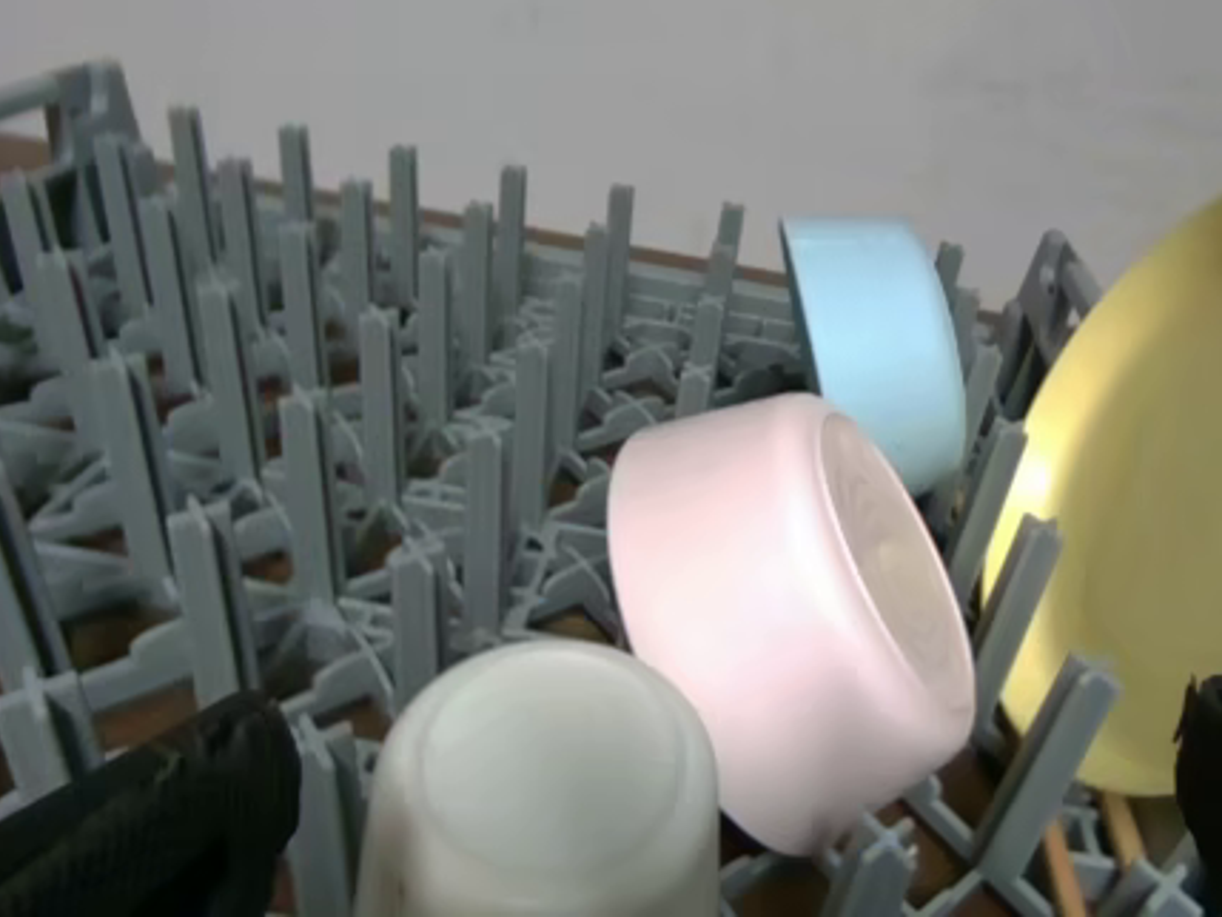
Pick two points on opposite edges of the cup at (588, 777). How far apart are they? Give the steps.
Actual size ≈ 5.6 cm
Opposite edges: (374, 777), (716, 777)
Apparent size = 716 - 374 = 342 px
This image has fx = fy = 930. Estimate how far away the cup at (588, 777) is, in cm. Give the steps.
Distance from the camera = focal length · actual size / apparent size = 930 · 5.6 / 342 = 15.2 cm
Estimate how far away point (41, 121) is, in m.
0.448
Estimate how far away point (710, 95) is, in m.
0.561
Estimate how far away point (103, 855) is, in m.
0.071
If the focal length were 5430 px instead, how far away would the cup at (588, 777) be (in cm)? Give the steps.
Distance from the camera = focal length · actual size / apparent size = 5430 · 5.6 / 342 = 88.9 cm
